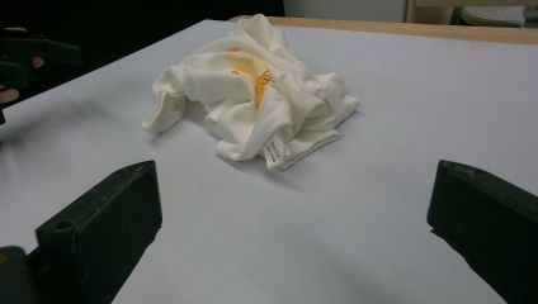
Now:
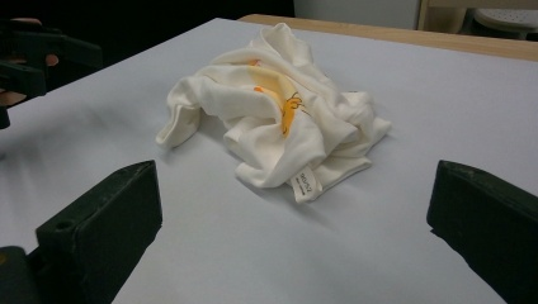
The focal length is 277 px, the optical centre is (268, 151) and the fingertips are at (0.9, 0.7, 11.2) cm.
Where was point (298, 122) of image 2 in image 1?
[268, 95]
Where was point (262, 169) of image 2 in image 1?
[237, 143]
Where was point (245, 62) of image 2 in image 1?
[224, 50]
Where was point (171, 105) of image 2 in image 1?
[156, 93]
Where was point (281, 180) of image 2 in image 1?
[254, 151]
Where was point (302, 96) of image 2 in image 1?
[273, 74]
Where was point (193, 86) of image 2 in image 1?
[176, 74]
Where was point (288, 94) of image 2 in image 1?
[260, 73]
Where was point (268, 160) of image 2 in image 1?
[243, 135]
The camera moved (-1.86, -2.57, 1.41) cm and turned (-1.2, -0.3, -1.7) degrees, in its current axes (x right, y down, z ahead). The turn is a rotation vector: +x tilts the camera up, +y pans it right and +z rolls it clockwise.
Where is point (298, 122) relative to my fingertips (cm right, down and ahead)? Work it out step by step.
Same point in image 1: (268, 95)
Lens distortion: small
Without the rotation = (268, 95) rotated by (1.2, 0.3, 1.7) degrees = (271, 89)
Parallax in y = 89 - 122 = -33 px
Pixels from centre = 89 - 151 = -62 px
Depth = (focal length · move down - pixels from centre · move ahead) / parallax = (277 · (-2.57) - (-62) · 1.41) / (-33) = (-711.89 - (-87.42)) / (-33) = -624.47 / (-33) = 18.9 cm
Right of the camera = (x - centre x) · depth / focal length = (298 - 268) · 18.9 / 277 = 2.0 cm
Down from the camera = (y - centre y) · depth / focal length = (122 - 151) · 18.9 / 277 = -2.0 cm
Offset = (right, down, depth) - fingertips = (2.0, -2.0, 18.9) - (0.9, 0.7, 11.2) = (1.1, -2.7, 7.7) cm
Between the fingers? no
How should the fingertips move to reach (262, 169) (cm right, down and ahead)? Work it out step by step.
Same point in image 1: (237, 143)
Lens distortion: small
Without the rotation = (237, 143) rotated by (1.2, 0.3, 1.7) degrees = (239, 136)
Parallax in y = 136 - 169 = -33 px
Pixels from centre = 136 - 151 = -15 px
Depth = (focal length · move down - pixels from centre · move ahead) / parallax = (277 · (-2.57) - (-15) · 1.41) / (-33) = (-711.89 - (-21.15)) / (-33) = -690.74 / (-33) = 20.9 cm
Right of the camera = (x - centre x) · depth / focal length = (262 - 268) · 20.9 / 277 = -0.5 cm
Down from the camera = (y - centre y) · depth / focal length = (169 - 151) · 20.9 / 277 = 1.4 cm
Offset = (right, down, depth) - fingertips = (-0.5, 1.4, 20.9) - (0.9, 0.7, 11.2) = (-1.4, 0.7, 9.7) cm
Between the fingers? no
